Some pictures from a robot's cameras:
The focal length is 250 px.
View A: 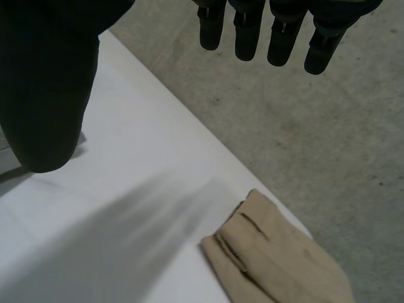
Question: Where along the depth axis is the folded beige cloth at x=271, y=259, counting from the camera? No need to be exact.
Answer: 29 cm

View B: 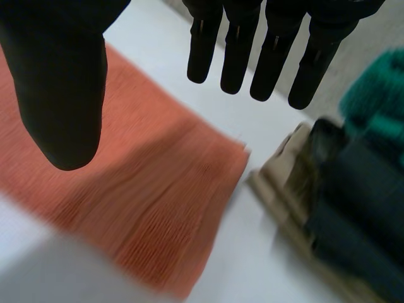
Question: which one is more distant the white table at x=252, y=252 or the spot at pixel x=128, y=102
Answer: The spot at pixel x=128, y=102

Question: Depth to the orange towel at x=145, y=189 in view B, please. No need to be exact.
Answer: 20 cm

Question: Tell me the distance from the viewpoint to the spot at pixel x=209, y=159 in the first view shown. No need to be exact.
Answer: 55 cm

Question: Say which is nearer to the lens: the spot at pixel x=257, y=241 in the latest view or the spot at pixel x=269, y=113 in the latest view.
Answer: The spot at pixel x=257, y=241 in the latest view

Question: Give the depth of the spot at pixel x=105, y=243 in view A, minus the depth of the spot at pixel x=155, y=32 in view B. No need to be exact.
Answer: -23 cm

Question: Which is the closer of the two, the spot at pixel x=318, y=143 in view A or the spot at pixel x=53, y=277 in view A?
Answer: The spot at pixel x=53, y=277 in view A

